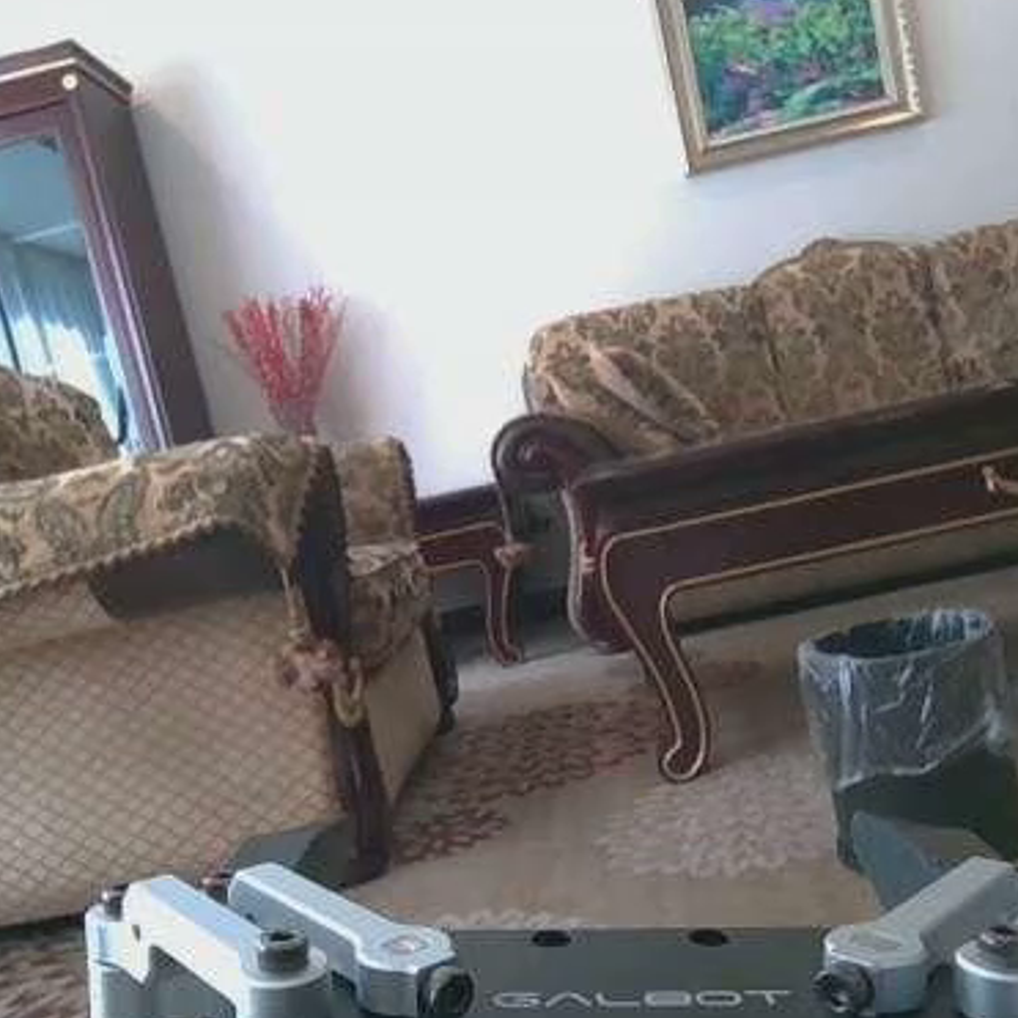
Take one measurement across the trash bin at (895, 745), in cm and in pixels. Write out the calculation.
Real span ≈ 20.3 cm
Opposite edges: (820, 757), (1010, 728)
Apparent span = √((1010 - 820)² + (757 - 728)²) = 192 px
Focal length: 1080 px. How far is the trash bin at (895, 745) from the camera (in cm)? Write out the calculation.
Depth = focal length · real span / apparent span = 1080 · 20.3 / 192 = 114.2 cm
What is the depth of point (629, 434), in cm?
293.1
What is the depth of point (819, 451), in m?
1.64
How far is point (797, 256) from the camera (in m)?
3.51
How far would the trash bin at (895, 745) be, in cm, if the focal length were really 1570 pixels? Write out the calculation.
Depth = focal length · real span / apparent span = 1570 · 20.3 / 192 = 166.0 cm
